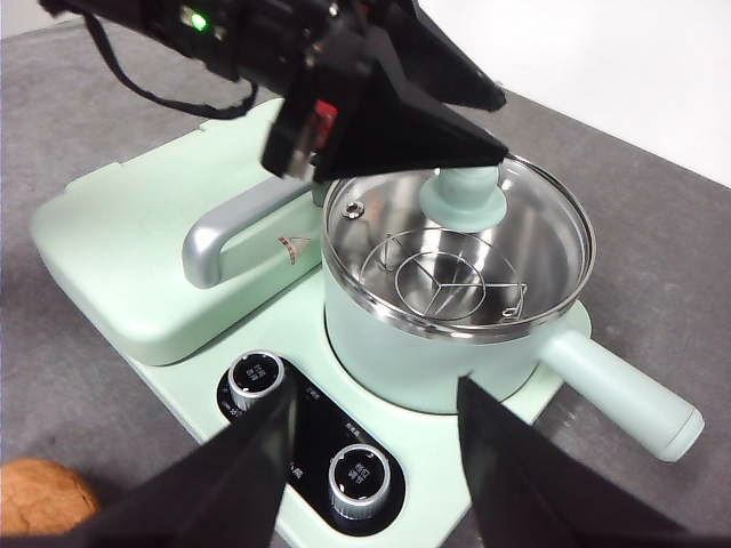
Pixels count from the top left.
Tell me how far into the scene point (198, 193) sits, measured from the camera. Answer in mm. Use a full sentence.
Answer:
The depth of point (198, 193) is 394 mm.
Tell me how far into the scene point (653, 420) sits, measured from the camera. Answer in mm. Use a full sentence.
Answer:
The depth of point (653, 420) is 258 mm.
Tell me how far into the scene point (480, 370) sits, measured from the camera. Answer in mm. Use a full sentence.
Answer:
The depth of point (480, 370) is 282 mm.
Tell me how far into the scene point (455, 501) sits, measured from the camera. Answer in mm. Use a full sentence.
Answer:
The depth of point (455, 501) is 287 mm.
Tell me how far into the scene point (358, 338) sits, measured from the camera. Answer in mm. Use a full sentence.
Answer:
The depth of point (358, 338) is 296 mm.
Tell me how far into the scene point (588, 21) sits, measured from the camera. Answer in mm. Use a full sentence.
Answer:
The depth of point (588, 21) is 599 mm.
